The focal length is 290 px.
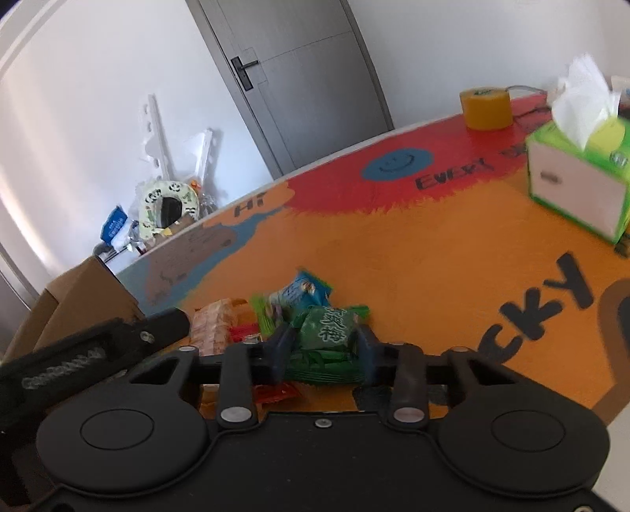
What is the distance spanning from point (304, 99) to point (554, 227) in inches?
68.13

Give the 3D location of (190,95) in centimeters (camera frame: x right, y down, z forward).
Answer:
(-79.1, -97.0, 142.0)

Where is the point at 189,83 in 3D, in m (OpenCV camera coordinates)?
(-0.791, -1.036, 1.378)

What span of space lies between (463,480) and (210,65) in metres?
1.89

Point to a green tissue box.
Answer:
(579, 185)

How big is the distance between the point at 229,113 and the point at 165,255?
4.767 ft

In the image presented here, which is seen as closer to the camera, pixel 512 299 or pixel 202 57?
pixel 512 299

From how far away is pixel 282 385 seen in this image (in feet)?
0.49

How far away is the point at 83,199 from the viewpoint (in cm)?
155.3

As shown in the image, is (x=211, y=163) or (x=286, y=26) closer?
(x=286, y=26)

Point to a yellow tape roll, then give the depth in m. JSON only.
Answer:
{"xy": [486, 108], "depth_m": 0.322}

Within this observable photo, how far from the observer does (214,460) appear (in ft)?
0.14

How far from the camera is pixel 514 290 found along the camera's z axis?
15.7 centimetres

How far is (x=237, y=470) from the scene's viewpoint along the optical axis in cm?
4.1

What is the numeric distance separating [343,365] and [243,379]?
0.06 meters

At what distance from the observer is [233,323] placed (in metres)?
0.20

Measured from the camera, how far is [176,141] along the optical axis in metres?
1.55

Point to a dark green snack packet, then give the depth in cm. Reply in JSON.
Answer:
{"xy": [327, 335], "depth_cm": 13.0}

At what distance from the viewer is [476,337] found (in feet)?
0.48

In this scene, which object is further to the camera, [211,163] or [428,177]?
[211,163]
